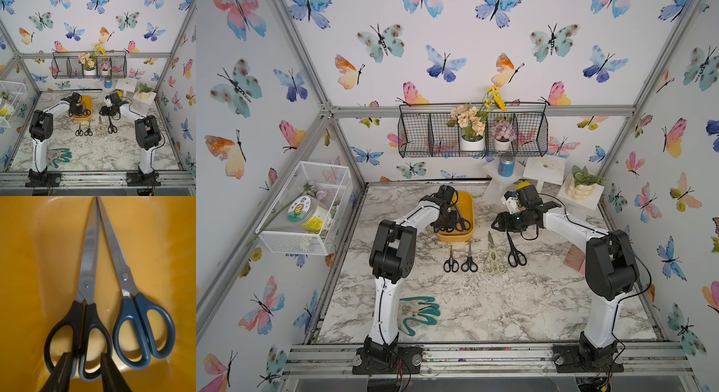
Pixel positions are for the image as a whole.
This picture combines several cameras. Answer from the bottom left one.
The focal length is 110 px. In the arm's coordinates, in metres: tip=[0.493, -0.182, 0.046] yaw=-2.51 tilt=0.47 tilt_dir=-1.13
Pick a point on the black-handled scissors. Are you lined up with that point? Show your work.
Black-handled scissors: at (87, 284)
Where the gripper would land: (84, 349)
Offset right in the picture ≈ 0.004 m
Offset up in the picture ≈ 0.061 m
Picture right, in the arm's axes = (cos(yaw), sin(yaw)) = (cos(-2.51), sin(-2.51)) = (-0.807, -0.590)
Picture up, in the arm's axes = (-sin(yaw), cos(yaw)) = (0.590, -0.807)
Move = offset right × picture right + offset up × picture up = 0.004 × (-0.807, -0.590) + 0.061 × (0.590, -0.807) = (0.033, -0.052) m
Target = tip + move = (0.493, -0.182) + (0.033, -0.052) = (0.526, -0.234) m
Distance to move = √(0.033² + (-0.052)²) = 0.062 m
Lined up (within 0.02 m)? 0.062 ≥ 0.02, so no
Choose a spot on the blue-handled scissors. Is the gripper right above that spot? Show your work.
Blue-handled scissors: at (124, 277)
Where the gripper would land: (84, 349)
Offset right in the picture ≈ 0.044 m
Offset up in the picture ≈ 0.068 m
Picture right, in the arm's axes = (cos(yaw), sin(yaw)) = (cos(-2.51), sin(-2.51)) = (-0.807, -0.590)
Picture up, in the arm's axes = (-sin(yaw), cos(yaw)) = (0.590, -0.807)
Move = offset right × picture right + offset up × picture up = 0.044 × (-0.807, -0.590) + 0.068 × (0.590, -0.807) = (0.005, -0.081) m
Target = tip + move = (0.493, -0.182) + (0.005, -0.081) = (0.498, -0.263) m
Distance to move = √(0.005² + (-0.081)²) = 0.081 m
Lined up (within 0.02 m)? 0.081 ≥ 0.02, so no
